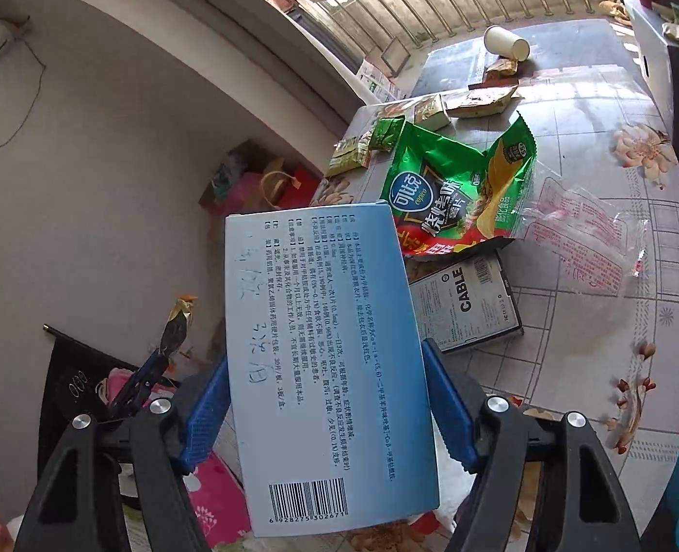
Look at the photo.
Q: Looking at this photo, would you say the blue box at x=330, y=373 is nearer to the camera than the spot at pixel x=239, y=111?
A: yes
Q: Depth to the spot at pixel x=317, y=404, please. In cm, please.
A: Roughly 9.4 centimeters from the viewpoint.
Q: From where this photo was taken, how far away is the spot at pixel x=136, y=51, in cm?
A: Depth: 74.0 centimeters.
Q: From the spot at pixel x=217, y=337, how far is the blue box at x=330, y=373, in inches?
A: The distance is about 69.4 inches.
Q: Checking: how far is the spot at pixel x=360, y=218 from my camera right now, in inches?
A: Depth: 4.9 inches.
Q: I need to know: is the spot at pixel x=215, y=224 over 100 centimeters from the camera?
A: yes
